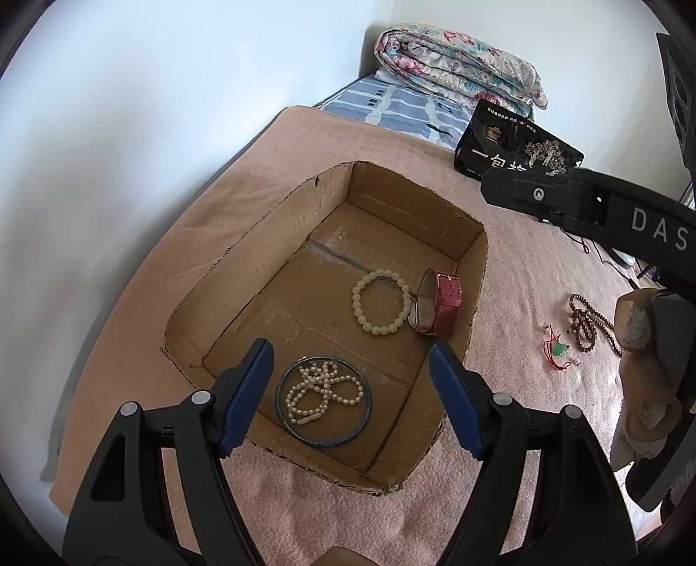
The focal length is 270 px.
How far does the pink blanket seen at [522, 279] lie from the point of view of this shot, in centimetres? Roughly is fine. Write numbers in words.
Thirty centimetres.

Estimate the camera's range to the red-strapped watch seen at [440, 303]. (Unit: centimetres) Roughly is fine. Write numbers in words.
Nineteen centimetres.

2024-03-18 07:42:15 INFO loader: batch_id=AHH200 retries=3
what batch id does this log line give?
AHH200

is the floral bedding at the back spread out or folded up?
it's folded up into a bundle.

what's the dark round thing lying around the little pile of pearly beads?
a thin ring, like a bangle

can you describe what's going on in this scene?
a gripper with two blue-padded fingers is held over a shallow brown container with some jewelry in it, resting on a pinkish cloth. more beads and a small red and green trinket lie off to the right, and a black printed package and a floral quilt are at the back by the white walls.

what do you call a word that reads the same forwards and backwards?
a palindrome

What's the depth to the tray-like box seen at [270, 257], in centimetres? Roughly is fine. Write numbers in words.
Twenty-two centimetres.

